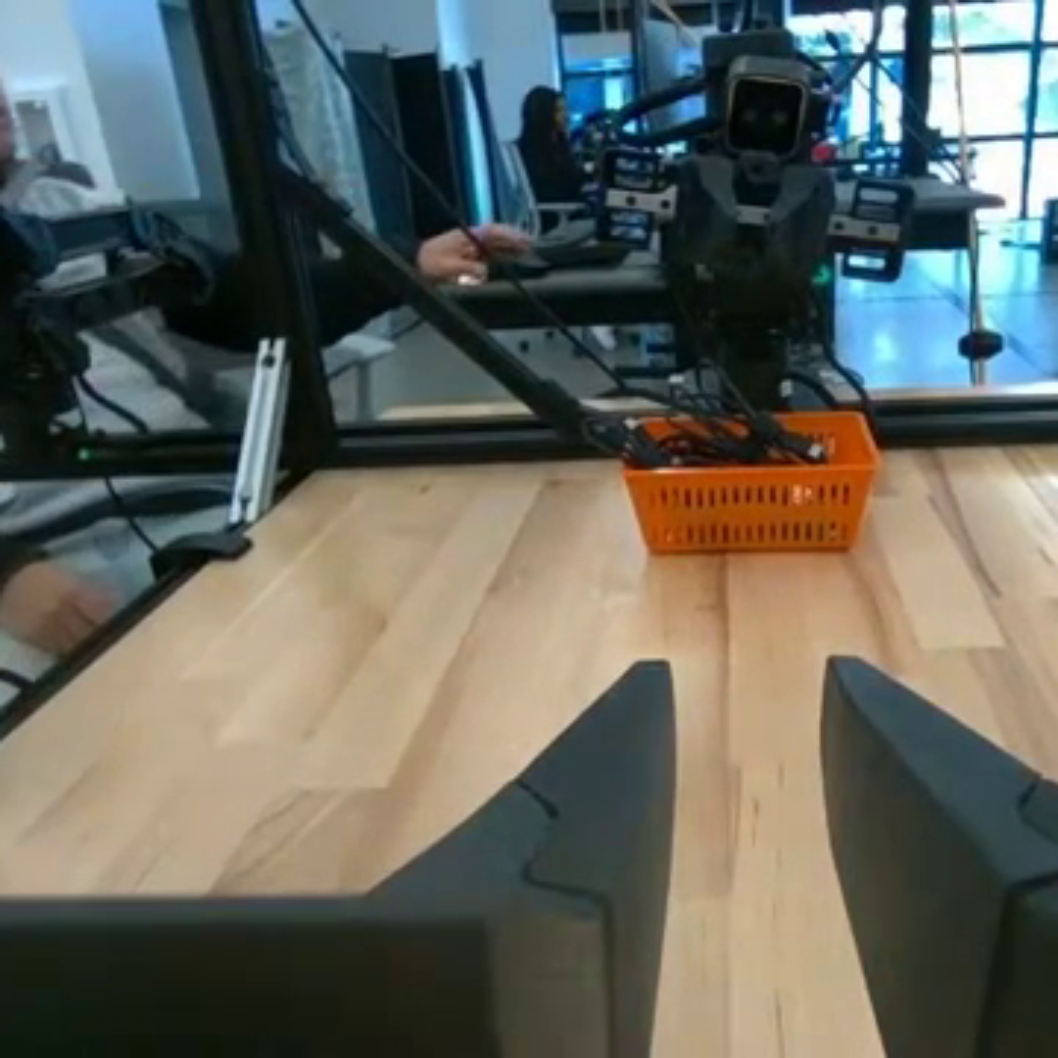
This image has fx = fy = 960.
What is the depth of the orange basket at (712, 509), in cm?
55.3
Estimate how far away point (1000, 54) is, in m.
4.278
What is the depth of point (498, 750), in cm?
40.4
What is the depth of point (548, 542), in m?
0.607
